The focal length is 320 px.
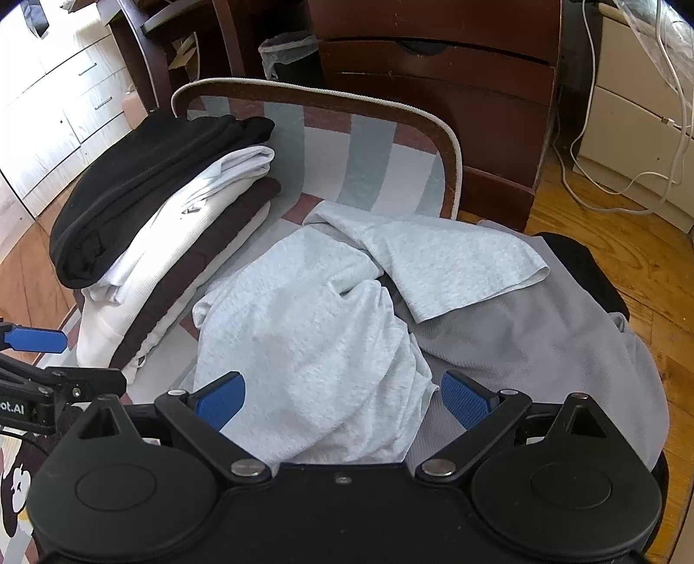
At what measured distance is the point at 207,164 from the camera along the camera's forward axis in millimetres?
376

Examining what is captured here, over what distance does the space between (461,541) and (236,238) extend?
1.641ft

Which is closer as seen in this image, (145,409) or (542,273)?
(145,409)

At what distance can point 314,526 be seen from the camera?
0.04 m

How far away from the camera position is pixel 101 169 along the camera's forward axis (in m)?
0.40

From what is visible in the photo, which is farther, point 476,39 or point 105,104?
point 105,104

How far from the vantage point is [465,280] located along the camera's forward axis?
0.35 metres

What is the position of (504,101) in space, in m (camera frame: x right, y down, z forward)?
(0.195, -0.243, 0.303)

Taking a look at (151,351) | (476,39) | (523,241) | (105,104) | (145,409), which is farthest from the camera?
(105,104)

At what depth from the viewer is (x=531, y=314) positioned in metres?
0.33

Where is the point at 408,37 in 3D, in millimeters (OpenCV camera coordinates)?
(83, -335, 304)

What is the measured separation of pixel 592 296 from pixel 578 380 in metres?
0.12

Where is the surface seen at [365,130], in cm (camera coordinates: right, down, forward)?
(3.3, -24.9, 42.5)

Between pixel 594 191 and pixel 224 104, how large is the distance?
711 millimetres

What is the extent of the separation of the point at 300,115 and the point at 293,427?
431 mm

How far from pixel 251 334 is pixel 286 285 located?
73mm

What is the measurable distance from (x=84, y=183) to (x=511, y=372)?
66.9 cm

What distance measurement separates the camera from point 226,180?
38.8 cm

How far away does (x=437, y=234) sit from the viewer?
1.230 feet

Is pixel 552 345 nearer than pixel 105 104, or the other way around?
pixel 552 345

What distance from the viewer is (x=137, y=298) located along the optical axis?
360 millimetres

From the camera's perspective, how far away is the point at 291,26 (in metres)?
0.60

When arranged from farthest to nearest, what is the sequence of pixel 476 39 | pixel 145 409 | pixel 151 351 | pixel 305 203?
1. pixel 305 203
2. pixel 151 351
3. pixel 476 39
4. pixel 145 409
